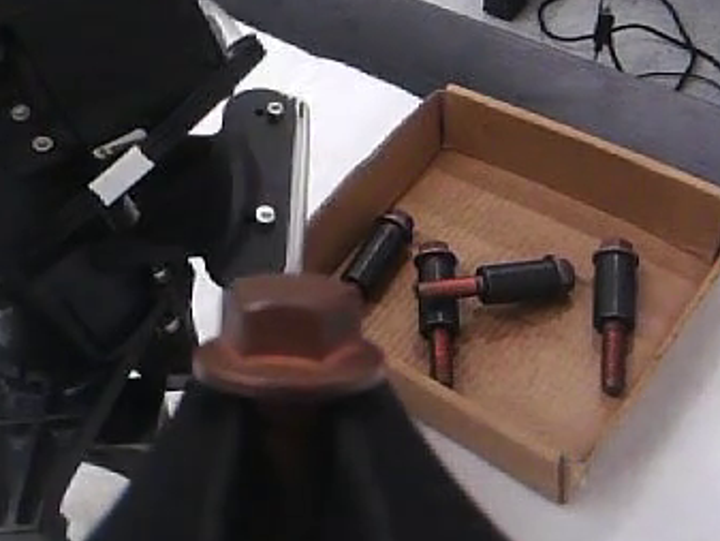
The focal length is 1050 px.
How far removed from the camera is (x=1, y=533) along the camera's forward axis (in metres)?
0.304

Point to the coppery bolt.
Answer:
(289,338)

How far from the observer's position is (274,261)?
293 mm

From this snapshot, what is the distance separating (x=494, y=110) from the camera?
0.519m

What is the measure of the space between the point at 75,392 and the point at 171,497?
0.238m

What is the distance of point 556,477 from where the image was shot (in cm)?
41.8

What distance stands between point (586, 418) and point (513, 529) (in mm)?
58

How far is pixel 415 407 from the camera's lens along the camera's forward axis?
0.455 meters

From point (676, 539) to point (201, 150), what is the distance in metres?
0.247

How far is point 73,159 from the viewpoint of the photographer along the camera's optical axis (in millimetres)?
290

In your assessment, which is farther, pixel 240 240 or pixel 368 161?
pixel 368 161

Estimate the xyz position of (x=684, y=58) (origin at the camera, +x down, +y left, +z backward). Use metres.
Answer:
(-0.318, -0.485, -1.589)

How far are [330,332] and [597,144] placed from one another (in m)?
0.408

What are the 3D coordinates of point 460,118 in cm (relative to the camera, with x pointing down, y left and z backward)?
(-7.8, -5.2, -53.8)

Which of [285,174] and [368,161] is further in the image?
[368,161]

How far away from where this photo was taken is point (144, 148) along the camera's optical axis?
0.289m

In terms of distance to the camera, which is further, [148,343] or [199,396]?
[148,343]

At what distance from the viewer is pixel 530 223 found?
0.523 metres
